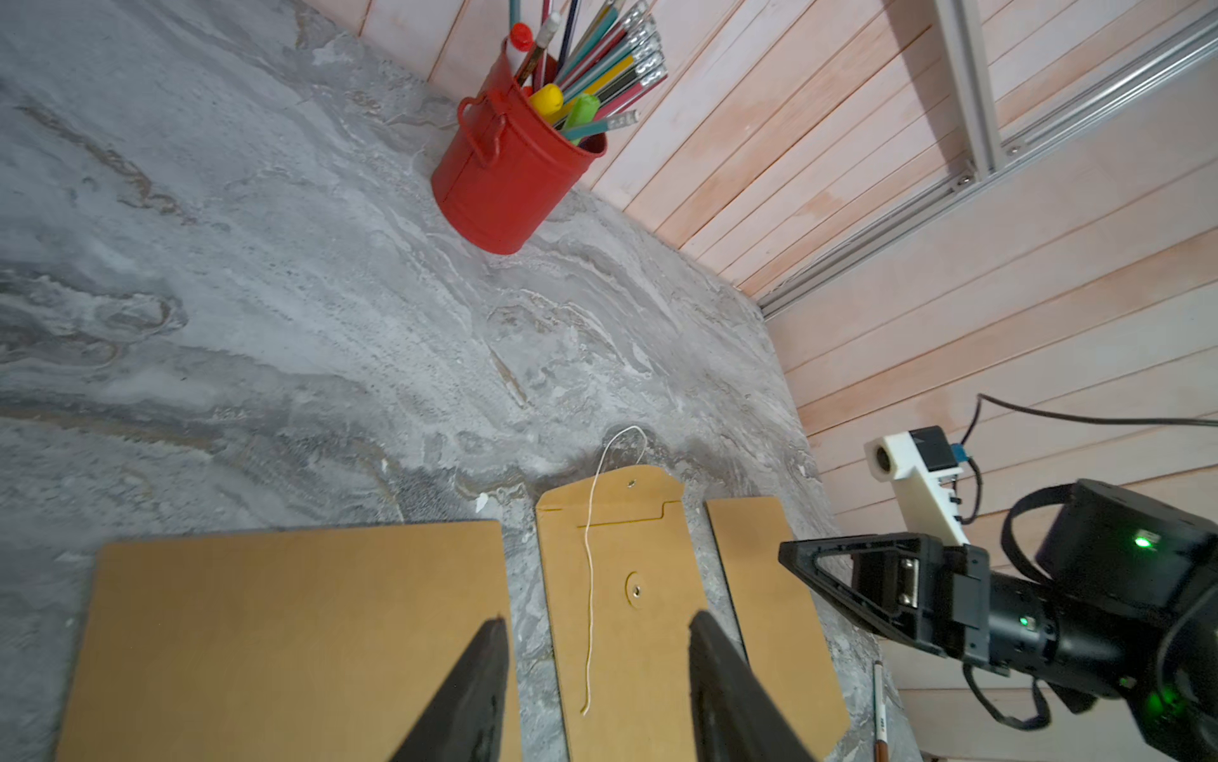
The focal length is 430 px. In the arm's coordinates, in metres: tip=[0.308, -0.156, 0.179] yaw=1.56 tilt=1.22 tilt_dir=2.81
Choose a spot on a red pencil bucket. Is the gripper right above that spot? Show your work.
Red pencil bucket: pixel (509, 167)
Where the gripper would land: (364, 677)
Gap right in the image: about -0.013 m, after correcting for the viewing angle (in raw pixels, the point is right of the landing spot)
Gap up in the image: about 0.284 m
Image right, in the arm's axes = (cos(yaw), sin(yaw)) = (cos(1.56), sin(1.56)) = (0.011, 1.000)
Image up, in the arm's axes = (-sin(yaw), cos(yaw)) = (-1.000, 0.011)
Move = gap right * image right + gap up * image up = -0.013 * (0.011, 1.000) + 0.284 * (-1.000, 0.011) = (-0.284, -0.010) m
Target = tip + move = (0.308, -0.156) + (-0.284, -0.010) = (0.024, -0.166) m
Length of the move = sqrt((-0.284)^2 + (-0.010)^2) = 0.284 m
Lined up (within 0.02 m)? 0.284 >= 0.02, so no
